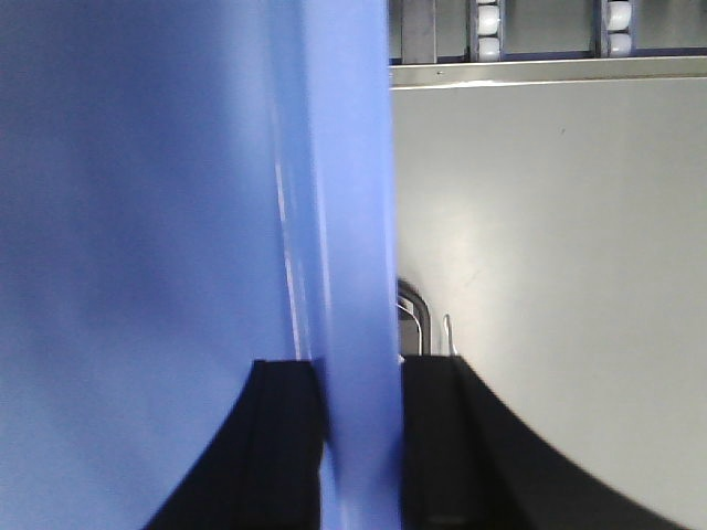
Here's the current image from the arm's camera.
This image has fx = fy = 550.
Q: Work out how far the point at column 222, row 158 is from the camera's viewpoint.
(A) 55.6 cm
(B) 17.1 cm
(C) 9.5 cm
(D) 30.9 cm
A: (B) 17.1 cm
Q: Of the point at column 105, row 29 and the point at column 150, row 412, is the latter farther from the camera?
(A) Yes
(B) No
A: (A) Yes
Q: Is the point at column 481, row 456 more remote from the camera than the point at column 286, row 307?
(A) Yes
(B) No
A: (B) No
Q: Tell which is farther away: the point at column 475, row 483 or the point at column 391, row 479.
(A) the point at column 475, row 483
(B) the point at column 391, row 479
A: (B) the point at column 391, row 479
Q: What distance is there between the point at column 481, row 456 and the point at column 105, row 29?
(A) 8.6 cm
(B) 15.6 cm
A: (B) 15.6 cm
